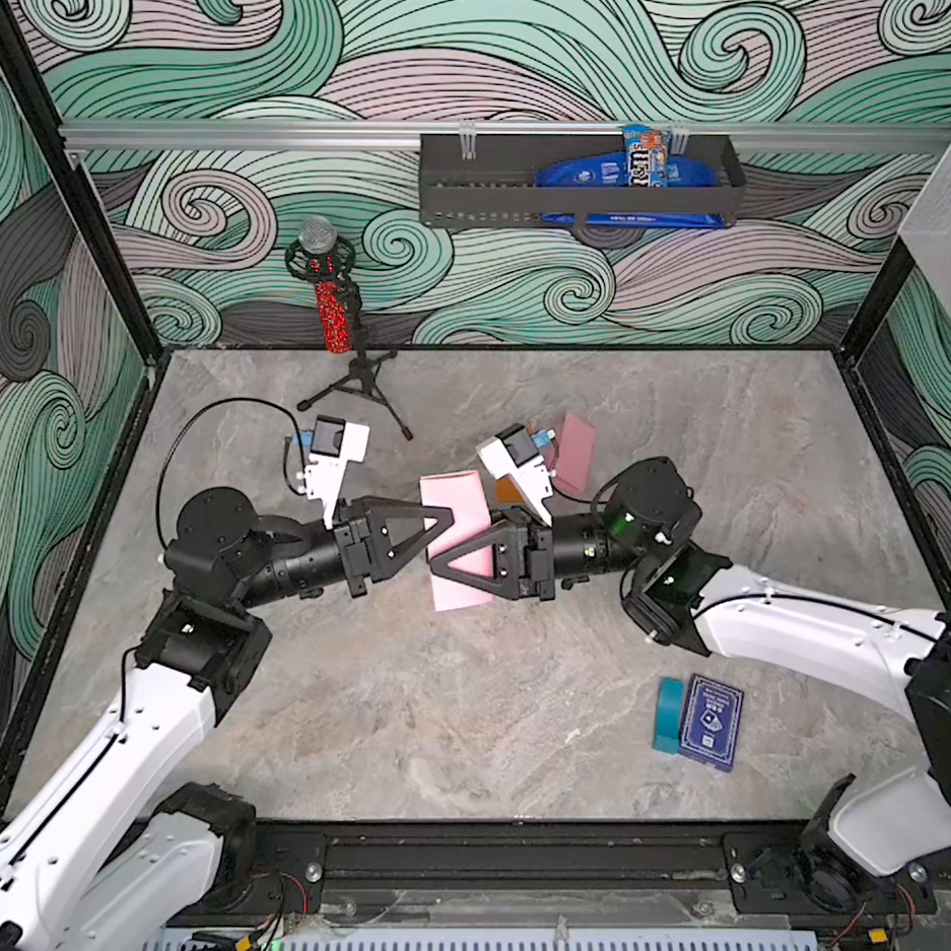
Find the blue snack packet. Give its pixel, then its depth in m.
(647, 162), 0.917 m
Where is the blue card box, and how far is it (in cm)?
(715, 709), 83.9 cm
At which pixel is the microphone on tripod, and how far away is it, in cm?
(318, 254), 101.6 cm
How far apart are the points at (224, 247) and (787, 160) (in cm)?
82.6
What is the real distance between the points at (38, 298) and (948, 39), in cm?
118.4
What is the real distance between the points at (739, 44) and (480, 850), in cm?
97.1
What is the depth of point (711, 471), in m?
1.081
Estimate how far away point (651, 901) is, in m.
0.731
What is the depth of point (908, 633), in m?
0.484
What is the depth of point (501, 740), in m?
0.838
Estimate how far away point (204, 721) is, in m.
0.540
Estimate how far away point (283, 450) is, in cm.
63.2
